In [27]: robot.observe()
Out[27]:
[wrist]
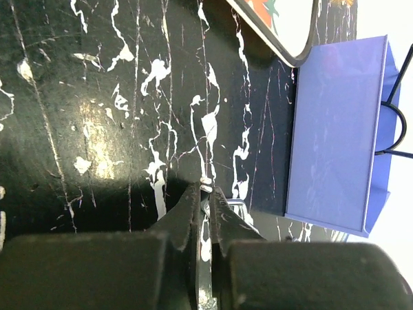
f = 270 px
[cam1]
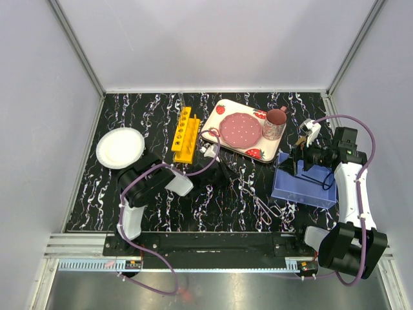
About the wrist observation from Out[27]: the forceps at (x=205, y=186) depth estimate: 16.1 cm.
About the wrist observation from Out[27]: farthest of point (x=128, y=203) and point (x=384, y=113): Point (x=384, y=113).
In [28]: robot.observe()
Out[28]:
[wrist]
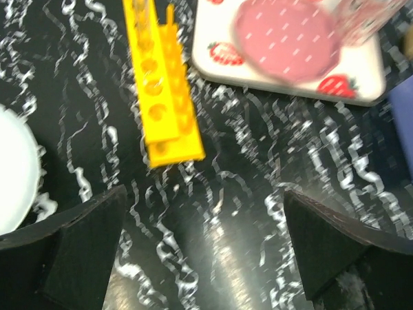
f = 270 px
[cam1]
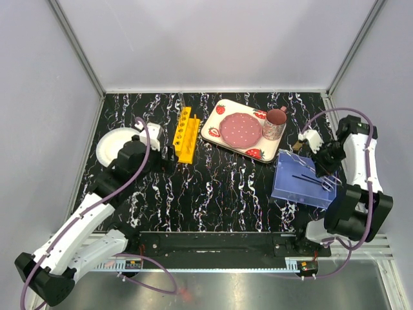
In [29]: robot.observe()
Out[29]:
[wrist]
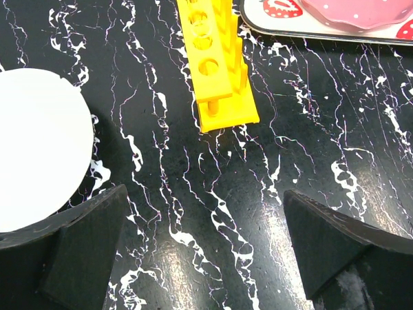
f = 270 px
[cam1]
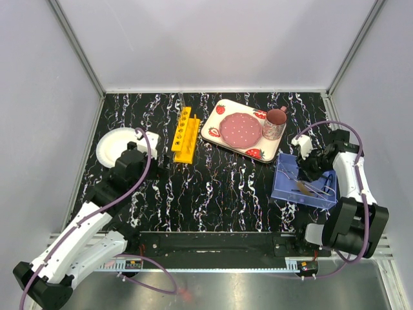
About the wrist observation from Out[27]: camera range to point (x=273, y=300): 3.7 cm.
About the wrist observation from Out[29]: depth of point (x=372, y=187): 33.3 cm.
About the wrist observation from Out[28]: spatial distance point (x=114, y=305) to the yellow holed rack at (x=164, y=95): 26.4 cm.
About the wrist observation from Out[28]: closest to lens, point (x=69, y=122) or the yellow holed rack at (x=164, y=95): The yellow holed rack at (x=164, y=95).
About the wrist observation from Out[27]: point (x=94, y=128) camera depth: 10.5 cm.
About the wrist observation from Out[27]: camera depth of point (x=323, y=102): 24.1 cm.
